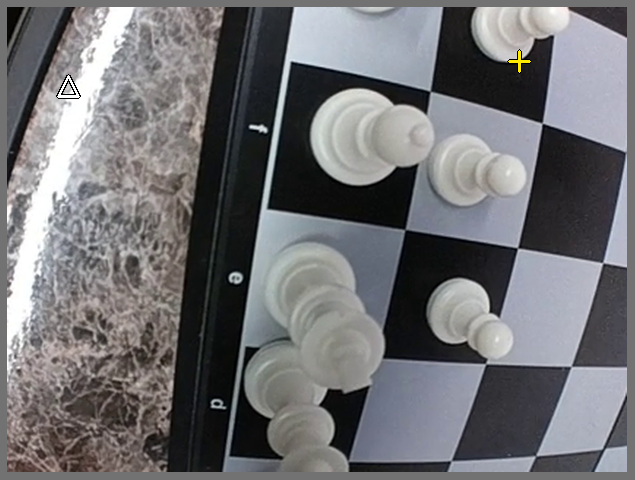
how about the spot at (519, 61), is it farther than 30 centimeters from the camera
No.
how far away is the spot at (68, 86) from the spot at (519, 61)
Just about 10.8 centimeters.
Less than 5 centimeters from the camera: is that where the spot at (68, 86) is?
No.
